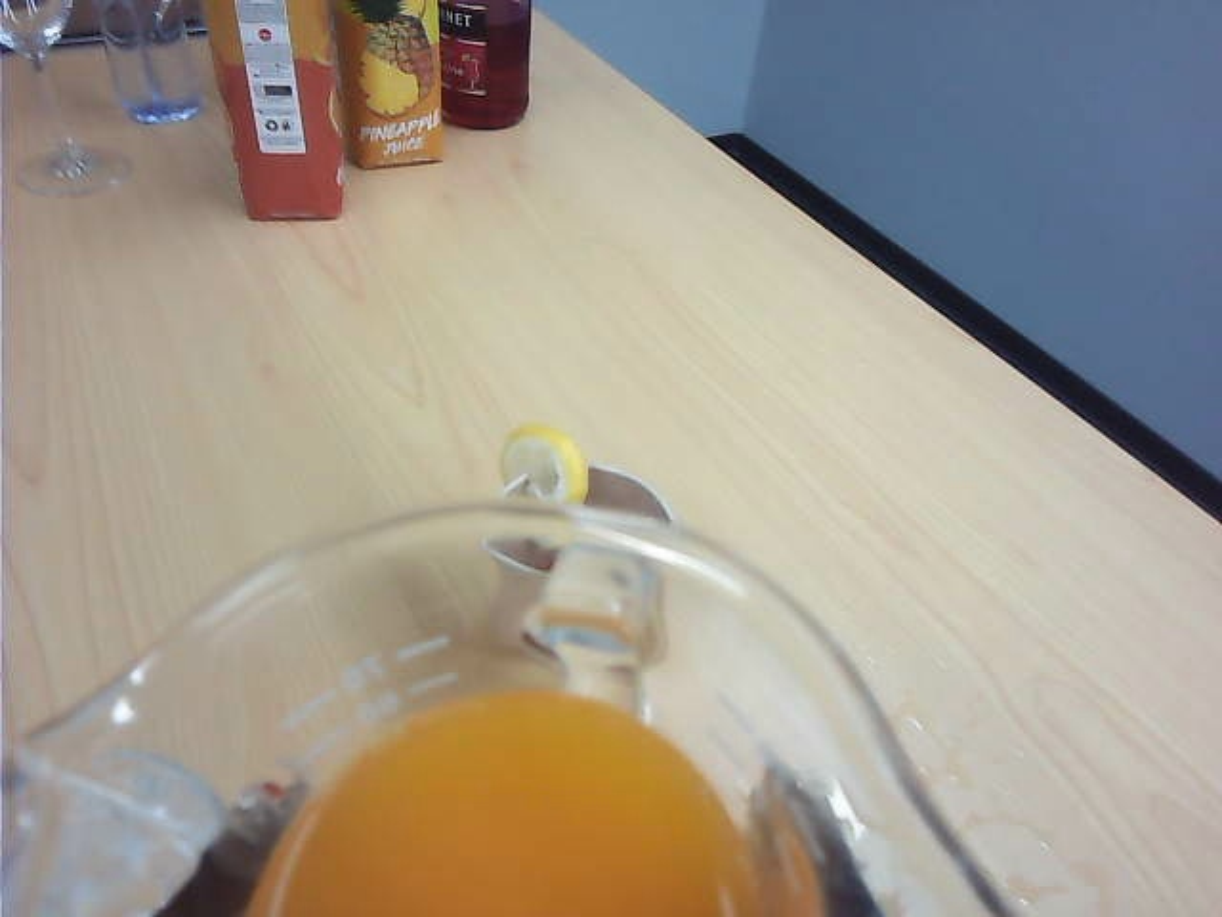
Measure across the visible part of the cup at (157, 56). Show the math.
Real span ≈ 6.4 cm
Edges: (109, 67), (189, 49)
Span in pixels = √((189 - 109)² + (67 - 49)²) = 82 px
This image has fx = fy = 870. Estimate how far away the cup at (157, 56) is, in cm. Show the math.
Depth = focal length × real span / span in pixels = 870 × 6.4 / 82 = 67.9 cm
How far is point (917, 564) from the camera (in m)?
0.468
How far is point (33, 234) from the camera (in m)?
0.604
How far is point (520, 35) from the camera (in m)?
0.761
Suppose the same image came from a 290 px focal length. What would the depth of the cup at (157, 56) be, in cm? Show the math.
Depth = focal length × real span / span in pixels = 290 × 6.4 / 82 = 22.6 cm
